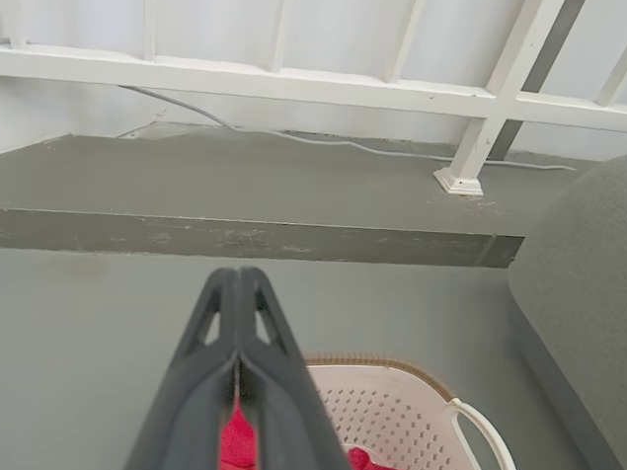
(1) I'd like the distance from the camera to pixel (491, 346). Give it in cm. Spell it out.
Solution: Seventy-six centimetres.
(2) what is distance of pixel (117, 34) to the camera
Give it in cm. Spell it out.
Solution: Eighty-three centimetres.
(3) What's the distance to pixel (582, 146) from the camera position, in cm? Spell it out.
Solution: One hundred twenty-three centimetres.
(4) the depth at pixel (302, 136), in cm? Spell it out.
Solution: One hundred three centimetres.
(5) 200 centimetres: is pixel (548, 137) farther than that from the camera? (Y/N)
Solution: N.
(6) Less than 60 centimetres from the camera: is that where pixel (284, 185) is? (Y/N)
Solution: N.
